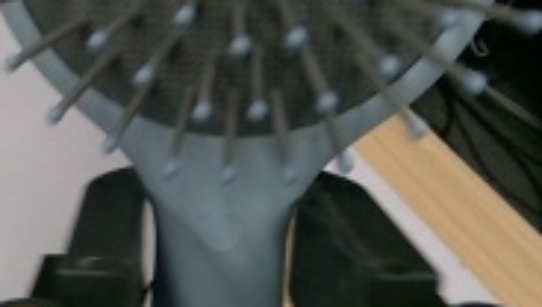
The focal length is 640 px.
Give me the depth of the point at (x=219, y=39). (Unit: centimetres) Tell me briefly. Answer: From the lens, the point at (x=219, y=39) is about 9 cm away.
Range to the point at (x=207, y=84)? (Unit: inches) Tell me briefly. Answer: Relative to the camera, the point at (x=207, y=84) sits at a depth of 3 in.
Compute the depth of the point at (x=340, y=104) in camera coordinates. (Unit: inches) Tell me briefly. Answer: In this image, the depth of the point at (x=340, y=104) is roughly 3 in.
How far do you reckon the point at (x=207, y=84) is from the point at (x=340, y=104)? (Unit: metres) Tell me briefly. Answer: Taking depth into account, the point at (x=207, y=84) and the point at (x=340, y=104) are 0.02 m apart.
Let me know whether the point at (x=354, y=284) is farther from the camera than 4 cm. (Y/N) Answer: Y
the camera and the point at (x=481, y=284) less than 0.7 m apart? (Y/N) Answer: Y
